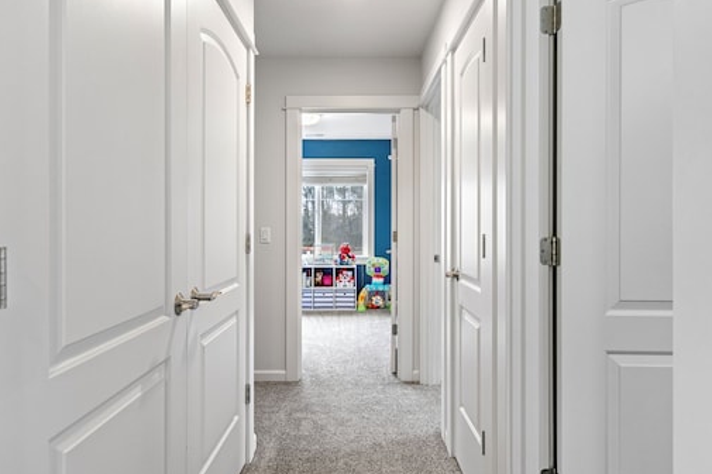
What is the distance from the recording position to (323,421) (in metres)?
3.08

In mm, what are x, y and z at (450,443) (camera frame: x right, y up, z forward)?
(466, -1018, 2667)

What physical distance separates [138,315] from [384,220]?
6259 mm

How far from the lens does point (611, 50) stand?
1518 millimetres

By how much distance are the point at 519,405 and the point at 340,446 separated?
1.33 meters

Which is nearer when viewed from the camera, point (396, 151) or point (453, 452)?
point (453, 452)

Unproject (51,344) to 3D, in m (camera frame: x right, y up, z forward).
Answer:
(-0.52, -0.19, 0.92)

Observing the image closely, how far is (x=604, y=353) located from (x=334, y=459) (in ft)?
4.91

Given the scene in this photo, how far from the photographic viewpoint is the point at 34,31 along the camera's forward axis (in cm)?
85

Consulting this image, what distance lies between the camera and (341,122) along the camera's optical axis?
20.8 ft

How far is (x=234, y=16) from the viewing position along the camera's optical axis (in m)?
2.22

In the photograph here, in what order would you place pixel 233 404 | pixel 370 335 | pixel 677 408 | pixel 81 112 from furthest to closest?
pixel 370 335 > pixel 233 404 > pixel 81 112 > pixel 677 408

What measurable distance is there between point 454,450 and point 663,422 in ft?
4.02

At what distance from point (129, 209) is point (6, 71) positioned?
47 centimetres

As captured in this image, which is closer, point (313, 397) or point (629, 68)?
point (629, 68)

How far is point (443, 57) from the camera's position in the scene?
2831 mm

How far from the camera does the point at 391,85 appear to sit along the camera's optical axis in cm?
390

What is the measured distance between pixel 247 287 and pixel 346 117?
12.9 feet

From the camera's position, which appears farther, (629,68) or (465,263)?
(465,263)

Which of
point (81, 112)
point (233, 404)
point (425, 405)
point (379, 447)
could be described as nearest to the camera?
point (81, 112)

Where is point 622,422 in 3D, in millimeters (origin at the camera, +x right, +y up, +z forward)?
(774, -538, 1568)

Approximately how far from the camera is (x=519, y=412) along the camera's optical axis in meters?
1.66

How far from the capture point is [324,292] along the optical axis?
7062 mm
